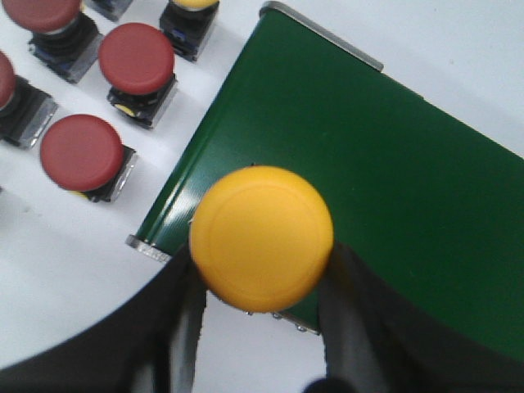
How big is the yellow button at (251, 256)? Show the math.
Actual size ≈ 4.2 cm
Opposite edges: (228, 303), (293, 172)
Size in pixels = √((293 − 228)² + (303 − 172)²) = 146 px
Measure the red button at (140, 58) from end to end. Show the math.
Actual size ≈ 3.7 cm
Opposite edges: (99, 58), (173, 58)
Size in pixels = 173 − 99 = 74 px
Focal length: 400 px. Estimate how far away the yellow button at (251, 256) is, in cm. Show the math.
Depth = focal length × actual size ÷ size in pixels = 400 × 4.2 ÷ 146 = 11.5 cm
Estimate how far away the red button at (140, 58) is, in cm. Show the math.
Depth = focal length × actual size ÷ size in pixels = 400 × 3.7 ÷ 74 = 20.0 cm
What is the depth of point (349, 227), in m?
0.229
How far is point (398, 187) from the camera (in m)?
0.238
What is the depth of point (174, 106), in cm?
28.6
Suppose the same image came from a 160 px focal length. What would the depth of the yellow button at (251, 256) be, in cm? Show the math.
Depth = focal length × actual size ÷ size in pixels = 160 × 4.2 ÷ 146 = 4.6 cm
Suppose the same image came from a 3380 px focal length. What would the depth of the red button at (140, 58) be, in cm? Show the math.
Depth = focal length × actual size ÷ size in pixels = 3380 × 3.7 ÷ 74 = 169.0 cm
